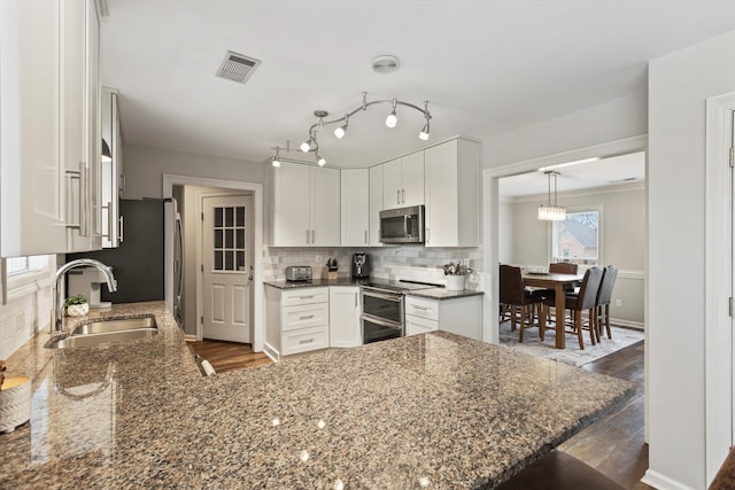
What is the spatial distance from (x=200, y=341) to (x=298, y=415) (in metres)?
4.65

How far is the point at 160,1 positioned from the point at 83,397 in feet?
4.96

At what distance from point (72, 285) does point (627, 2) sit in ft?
11.7

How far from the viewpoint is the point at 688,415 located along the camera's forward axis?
1840mm

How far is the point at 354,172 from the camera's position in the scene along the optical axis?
449cm

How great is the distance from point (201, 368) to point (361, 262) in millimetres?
3288

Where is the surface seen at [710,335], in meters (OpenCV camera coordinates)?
(1.70, 0.45, 1.77)

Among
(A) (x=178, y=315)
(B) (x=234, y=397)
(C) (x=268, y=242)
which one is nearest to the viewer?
(B) (x=234, y=397)

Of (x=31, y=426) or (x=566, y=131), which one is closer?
(x=31, y=426)

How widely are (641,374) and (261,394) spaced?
162 inches

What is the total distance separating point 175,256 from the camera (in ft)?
9.93

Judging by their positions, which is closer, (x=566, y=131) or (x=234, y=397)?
(x=234, y=397)

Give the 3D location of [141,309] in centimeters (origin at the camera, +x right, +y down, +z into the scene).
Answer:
(-162, 46, 256)

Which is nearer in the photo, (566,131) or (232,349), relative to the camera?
(566,131)

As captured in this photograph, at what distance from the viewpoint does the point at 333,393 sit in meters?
1.05

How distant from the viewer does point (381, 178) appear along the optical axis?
167 inches

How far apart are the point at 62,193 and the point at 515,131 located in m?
3.17

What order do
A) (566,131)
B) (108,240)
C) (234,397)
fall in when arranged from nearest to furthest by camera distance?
(234,397) → (108,240) → (566,131)

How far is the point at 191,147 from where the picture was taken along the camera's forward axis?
3584mm

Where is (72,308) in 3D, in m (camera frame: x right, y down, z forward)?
(-1.88, 0.40, 2.27)

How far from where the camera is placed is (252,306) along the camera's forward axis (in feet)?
15.2

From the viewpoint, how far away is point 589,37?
171 cm

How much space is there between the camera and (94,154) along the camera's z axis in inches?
43.1
